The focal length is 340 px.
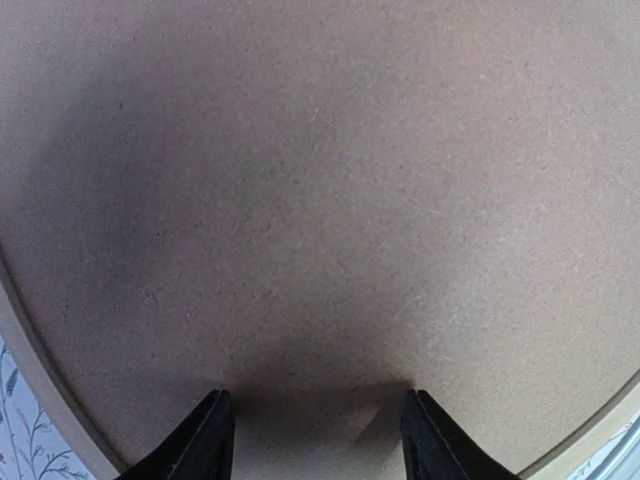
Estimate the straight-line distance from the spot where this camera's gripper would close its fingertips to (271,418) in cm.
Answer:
1.6

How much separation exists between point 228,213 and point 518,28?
119 mm

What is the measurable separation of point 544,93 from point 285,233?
3.94 inches

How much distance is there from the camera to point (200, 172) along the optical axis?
0.10 meters

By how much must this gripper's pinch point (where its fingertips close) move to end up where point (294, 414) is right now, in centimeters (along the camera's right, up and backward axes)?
(-0.7, -0.4, -0.3)

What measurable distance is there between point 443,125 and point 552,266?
61 millimetres

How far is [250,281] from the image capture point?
0.10 meters

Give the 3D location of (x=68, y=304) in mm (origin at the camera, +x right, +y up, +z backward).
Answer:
(-88, -24, -97)

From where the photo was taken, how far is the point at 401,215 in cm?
9.6

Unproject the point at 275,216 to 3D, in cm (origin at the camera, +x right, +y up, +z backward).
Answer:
(-1.2, 0.5, -9.6)

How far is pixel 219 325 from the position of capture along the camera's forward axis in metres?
0.10

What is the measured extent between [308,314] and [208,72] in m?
0.08

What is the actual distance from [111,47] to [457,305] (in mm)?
146

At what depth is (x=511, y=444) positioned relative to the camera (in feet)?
0.33

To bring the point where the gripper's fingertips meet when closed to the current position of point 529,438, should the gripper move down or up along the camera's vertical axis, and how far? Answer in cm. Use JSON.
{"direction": "down", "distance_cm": 2.9}

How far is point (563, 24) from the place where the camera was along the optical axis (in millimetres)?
93

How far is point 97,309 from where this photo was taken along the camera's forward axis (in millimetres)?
97

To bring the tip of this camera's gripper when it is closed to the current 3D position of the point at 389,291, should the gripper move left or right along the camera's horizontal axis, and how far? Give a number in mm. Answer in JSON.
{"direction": "right", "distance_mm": 21}

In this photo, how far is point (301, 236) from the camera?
9.6 centimetres

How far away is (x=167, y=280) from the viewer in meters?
0.10

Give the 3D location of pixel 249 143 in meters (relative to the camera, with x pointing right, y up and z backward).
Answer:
(-0.020, 0.027, -0.095)

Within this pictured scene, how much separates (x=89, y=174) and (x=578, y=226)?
170mm
